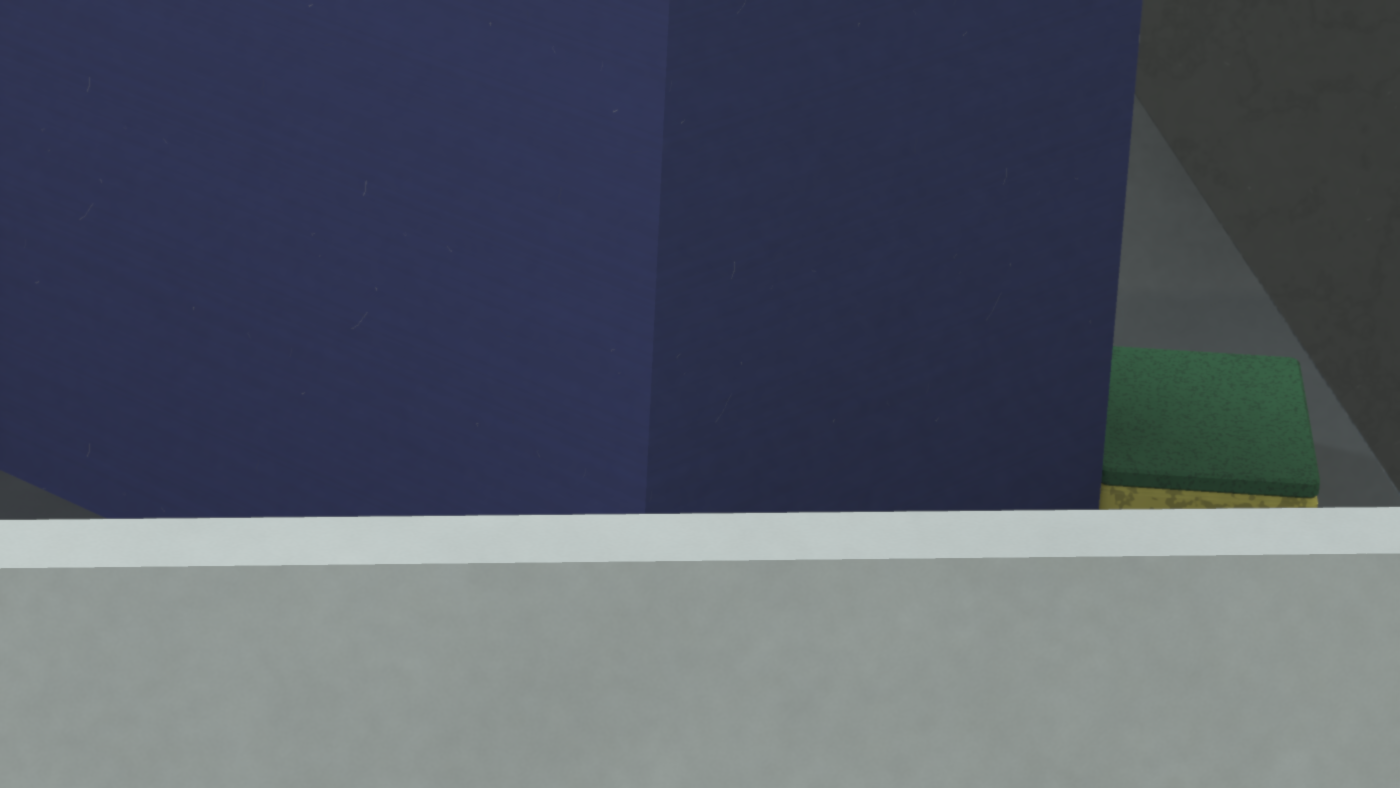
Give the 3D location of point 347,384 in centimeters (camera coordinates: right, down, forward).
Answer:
(-9.7, -0.3, 134.1)

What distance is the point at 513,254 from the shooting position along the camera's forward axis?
1.282 meters

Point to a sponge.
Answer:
(1206,432)

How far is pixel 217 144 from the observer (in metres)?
1.353

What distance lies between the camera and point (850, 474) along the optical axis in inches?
52.60

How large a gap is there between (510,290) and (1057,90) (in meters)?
0.175

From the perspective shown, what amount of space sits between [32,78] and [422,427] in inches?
6.76

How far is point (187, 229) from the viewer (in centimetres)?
137.1

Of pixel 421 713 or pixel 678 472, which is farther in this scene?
pixel 678 472

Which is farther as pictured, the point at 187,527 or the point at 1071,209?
the point at 1071,209

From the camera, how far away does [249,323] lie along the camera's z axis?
1.363m

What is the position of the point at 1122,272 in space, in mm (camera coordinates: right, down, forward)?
(144, -41, 1661)

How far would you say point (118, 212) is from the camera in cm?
139.0

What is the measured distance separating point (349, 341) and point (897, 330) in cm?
15.0

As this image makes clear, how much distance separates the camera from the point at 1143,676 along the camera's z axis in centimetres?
85.2

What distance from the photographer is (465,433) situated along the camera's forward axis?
131.3 cm

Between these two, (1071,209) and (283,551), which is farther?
(1071,209)

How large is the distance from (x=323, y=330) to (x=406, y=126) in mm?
74
